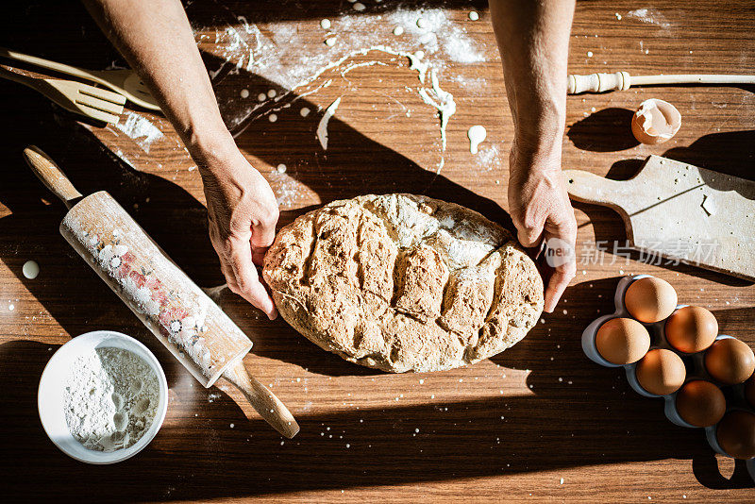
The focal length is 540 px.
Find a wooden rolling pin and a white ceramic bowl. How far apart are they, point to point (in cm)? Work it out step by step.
Wooden rolling pin: pixel (157, 291), depth: about 46.2 cm
White ceramic bowl: pixel (57, 395), depth: about 48.3 cm
Difference in the image plane: about 13.7 cm
Depth difference = 48.3 - 46.2 = 2.1 cm
Total distance = sqrt(difference in the image plane^2 + depth difference^2) = sqrt(13.7^2 + 2.1^2) = 13.9 cm
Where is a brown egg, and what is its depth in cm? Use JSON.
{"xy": [650, 299], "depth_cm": 48.8}
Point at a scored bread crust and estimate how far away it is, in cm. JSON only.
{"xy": [404, 283], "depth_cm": 45.9}
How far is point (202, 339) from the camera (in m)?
0.460
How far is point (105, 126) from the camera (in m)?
0.543
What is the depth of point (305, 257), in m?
0.470
